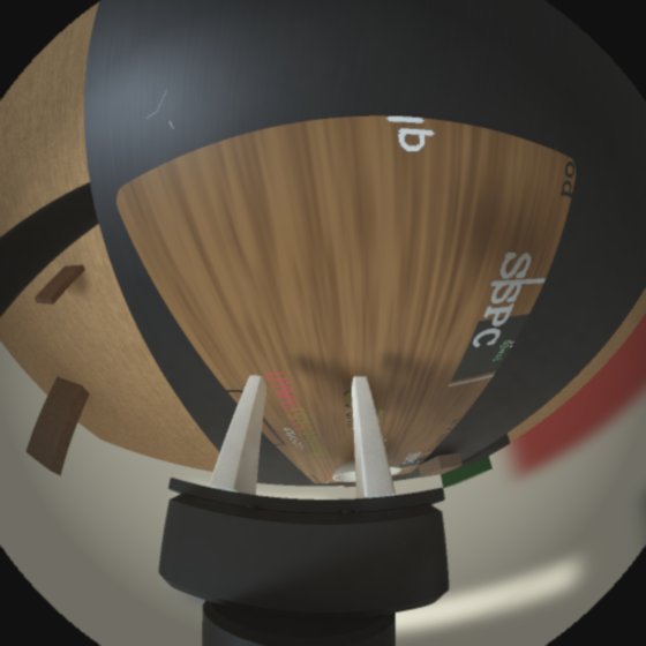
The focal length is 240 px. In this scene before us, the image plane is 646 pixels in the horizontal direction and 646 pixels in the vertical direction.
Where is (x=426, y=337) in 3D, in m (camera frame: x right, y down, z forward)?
(0.063, 0.009, 0.140)

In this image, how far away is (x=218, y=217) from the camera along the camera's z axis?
8.6 centimetres

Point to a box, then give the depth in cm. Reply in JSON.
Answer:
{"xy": [440, 465], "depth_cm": 36.1}

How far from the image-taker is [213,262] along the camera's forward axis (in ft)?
0.330

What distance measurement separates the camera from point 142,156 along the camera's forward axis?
0.064 metres

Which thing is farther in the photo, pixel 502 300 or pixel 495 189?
pixel 502 300

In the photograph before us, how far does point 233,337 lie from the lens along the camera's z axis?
135 mm

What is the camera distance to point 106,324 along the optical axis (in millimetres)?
1047

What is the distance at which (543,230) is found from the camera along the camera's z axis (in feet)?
0.282

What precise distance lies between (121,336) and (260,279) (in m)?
1.558

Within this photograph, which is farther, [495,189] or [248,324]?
[248,324]

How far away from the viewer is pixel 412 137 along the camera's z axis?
2.61 inches

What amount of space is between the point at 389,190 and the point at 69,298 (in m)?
1.742

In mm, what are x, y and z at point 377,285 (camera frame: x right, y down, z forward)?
(26, -18, 113)

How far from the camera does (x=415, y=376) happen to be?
17.0 centimetres

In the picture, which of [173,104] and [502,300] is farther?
[502,300]

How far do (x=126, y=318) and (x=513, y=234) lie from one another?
1.495 metres

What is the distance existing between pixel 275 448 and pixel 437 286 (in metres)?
0.280
